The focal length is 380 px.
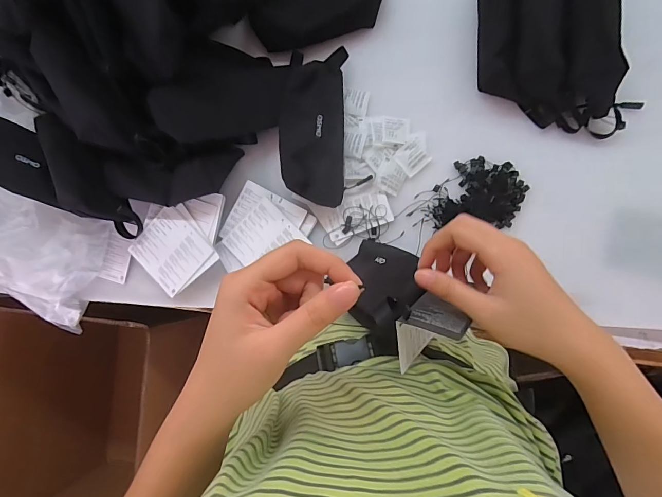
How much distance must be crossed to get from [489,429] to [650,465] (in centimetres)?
11.7

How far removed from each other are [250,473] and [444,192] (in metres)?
0.403

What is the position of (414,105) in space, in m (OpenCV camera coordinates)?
(0.114, -0.196, 0.525)

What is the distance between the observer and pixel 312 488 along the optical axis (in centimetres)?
19.6

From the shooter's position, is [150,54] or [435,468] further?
[150,54]

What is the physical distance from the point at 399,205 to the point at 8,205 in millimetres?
541

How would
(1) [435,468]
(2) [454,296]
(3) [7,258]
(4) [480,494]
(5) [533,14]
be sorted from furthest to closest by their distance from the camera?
(3) [7,258], (5) [533,14], (2) [454,296], (1) [435,468], (4) [480,494]

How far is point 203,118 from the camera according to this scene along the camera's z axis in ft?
1.665

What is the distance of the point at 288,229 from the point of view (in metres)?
0.528

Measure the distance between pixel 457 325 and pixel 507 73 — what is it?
0.356m

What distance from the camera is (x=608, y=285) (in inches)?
18.37

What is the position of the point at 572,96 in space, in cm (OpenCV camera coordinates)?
(29.5, -18.5, 46.9)

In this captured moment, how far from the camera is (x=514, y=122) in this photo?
503 mm

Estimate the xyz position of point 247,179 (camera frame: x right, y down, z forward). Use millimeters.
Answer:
(-119, -98, 545)

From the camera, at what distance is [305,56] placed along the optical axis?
21.24 inches

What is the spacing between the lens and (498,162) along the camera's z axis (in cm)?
50.2

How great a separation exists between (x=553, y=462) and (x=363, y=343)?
0.180m

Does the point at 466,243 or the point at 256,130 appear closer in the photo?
the point at 466,243

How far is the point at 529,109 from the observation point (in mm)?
493

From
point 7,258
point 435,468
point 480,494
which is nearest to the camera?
point 480,494

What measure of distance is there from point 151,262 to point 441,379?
42.2cm

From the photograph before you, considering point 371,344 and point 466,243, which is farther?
point 371,344

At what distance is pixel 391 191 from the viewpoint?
0.517 m
